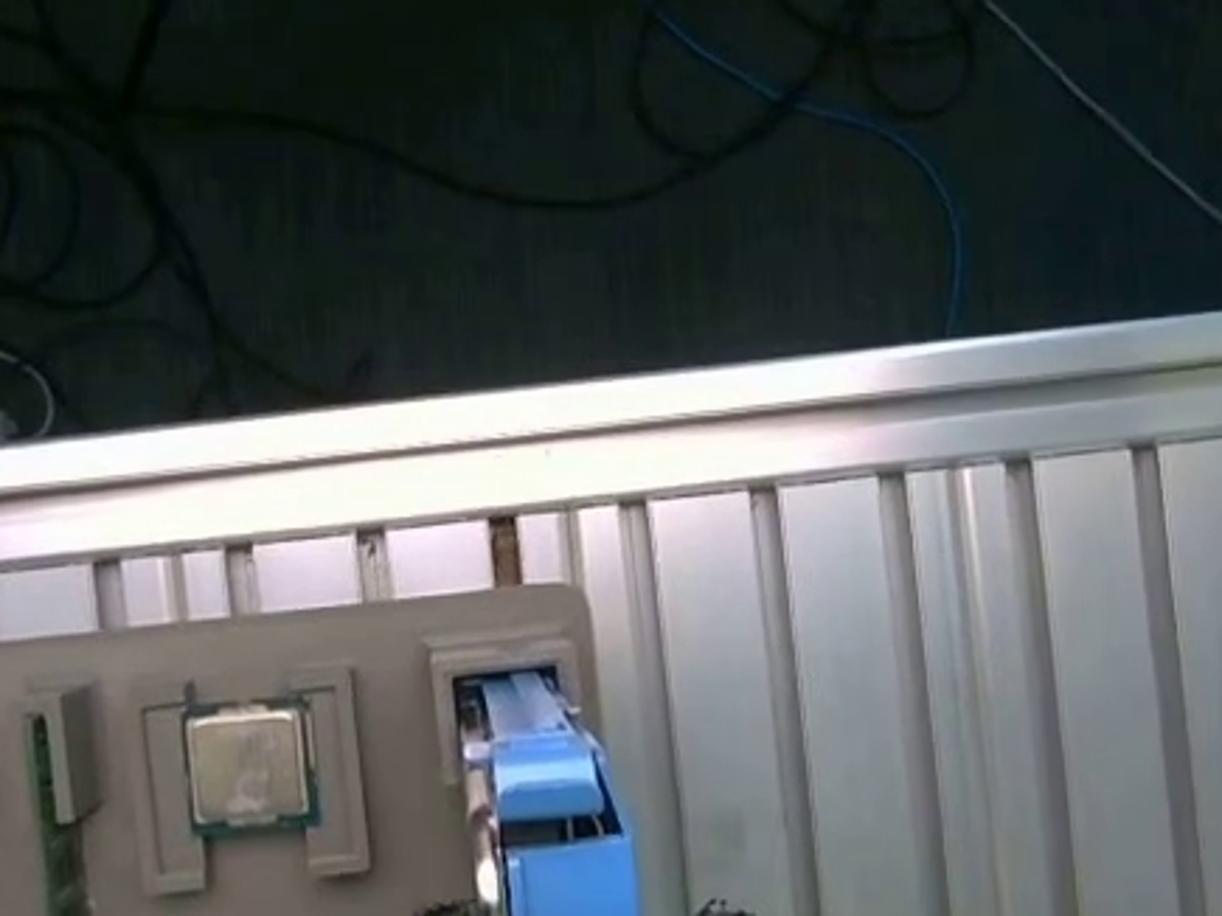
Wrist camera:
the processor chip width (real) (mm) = 34
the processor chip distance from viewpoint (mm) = 313
